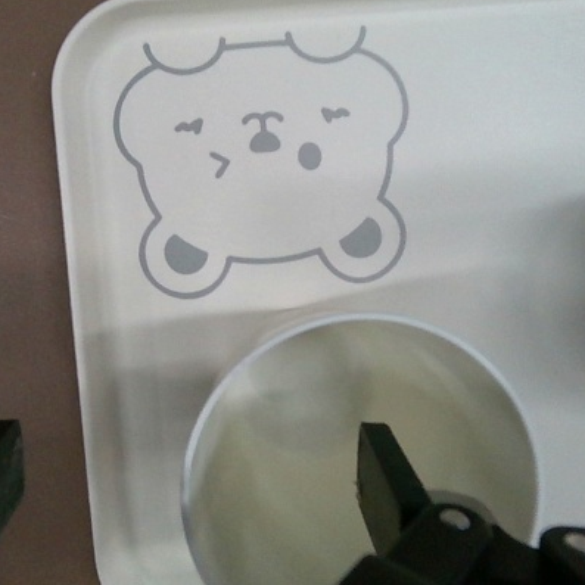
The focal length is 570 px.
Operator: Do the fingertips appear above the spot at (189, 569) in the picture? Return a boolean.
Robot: True
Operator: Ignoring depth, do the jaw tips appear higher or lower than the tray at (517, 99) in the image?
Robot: Lower
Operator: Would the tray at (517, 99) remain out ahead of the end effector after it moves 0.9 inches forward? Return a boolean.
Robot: True
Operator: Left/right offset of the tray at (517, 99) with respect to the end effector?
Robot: Right 115 millimeters
